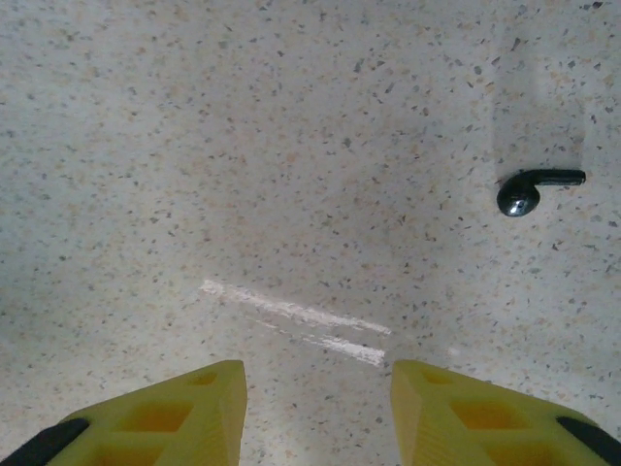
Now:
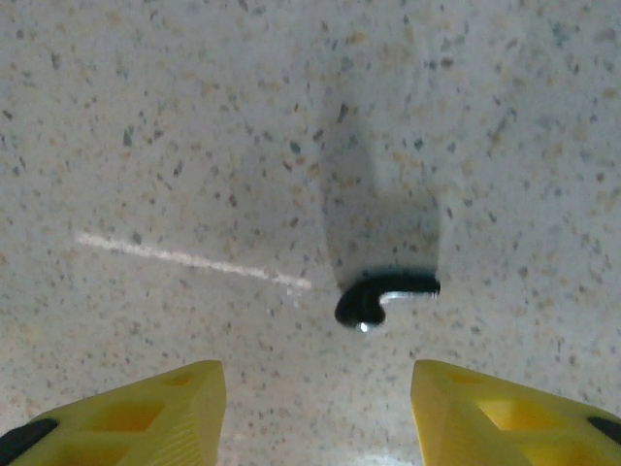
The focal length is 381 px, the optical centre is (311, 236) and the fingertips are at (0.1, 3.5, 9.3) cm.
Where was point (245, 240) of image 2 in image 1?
[429, 143]
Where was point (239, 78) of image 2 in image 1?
[444, 22]
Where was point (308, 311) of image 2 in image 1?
[470, 204]
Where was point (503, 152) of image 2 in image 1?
out of view
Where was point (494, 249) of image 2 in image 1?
out of view
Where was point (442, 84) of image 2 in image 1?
[593, 20]
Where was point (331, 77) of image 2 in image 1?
[510, 19]
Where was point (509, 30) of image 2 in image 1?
out of view
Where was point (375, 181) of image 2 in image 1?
[535, 94]
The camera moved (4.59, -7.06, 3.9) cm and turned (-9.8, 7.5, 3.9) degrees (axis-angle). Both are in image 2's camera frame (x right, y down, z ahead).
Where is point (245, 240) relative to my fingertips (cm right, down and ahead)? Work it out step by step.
Match in image 1: (429, 143)
Lens distortion: small
With the camera's turn undone = (429, 143) rotated by (9.8, -7.5, -3.9) degrees = (372, 68)
Disparity in y = 68 − 240 = -172 px
Pixels from centre = 68 − 236 = -168 px
Depth = (focal length × move down − pixels from centre × move ahead) / disparity = (381 × (-7.06) − (-168) × 3.9) / (-172) = (-2689.86 − (-655.2)) / (-172) = -2034.66 / (-172) = 11.8 cm
Right of the camera = (x − centre x) × depth / focal length = (245 − 311) × 11.8 / 381 = -2.0 cm
Down from the camera = (y − centre y) × depth / focal length = (240 − 236) × 11.8 / 381 = 0.1 cm
Offset = (right, down, depth) − fingertips = (-2.0, 0.1, 11.8) − (0.1, 3.5, 9.3) = (-2.1, -3.4, 2.5) cm
Between the fingers? no
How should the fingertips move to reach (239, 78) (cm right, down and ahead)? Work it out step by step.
Match in image 1: (444, 22)
Lens distortion: small
With the camera's turn undone = (444, 22) rotated by (9.8, -7.5, -3.9) degrees = (385, -72)
Disparity in y = -72 − 78 = -150 px
Pixels from centre = -72 − 236 = -308 px
Depth = (focal length × move down − pixels from centre × move ahead) / disparity = (381 × (-7.06) − (-308) × 3.9) / (-150) = (-2689.86 − (-1201.2)) / (-150) = -1488.66 / (-150) = 9.9 cm
Right of the camera = (x − centre x) × depth / focal length = (239 − 311) × 9.9 / 381 = -1.9 cm
Down from the camera = (y − centre y) × depth / focal length = (78 − 236) × 9.9 / 381 = -4.1 cm
Offset = (right, down, depth) − fingertips = (-1.9, -4.1, 9.9) − (0.1, 3.5, 9.3) = (-2.0, -7.6, 0.6) cm
Between the fingers? no
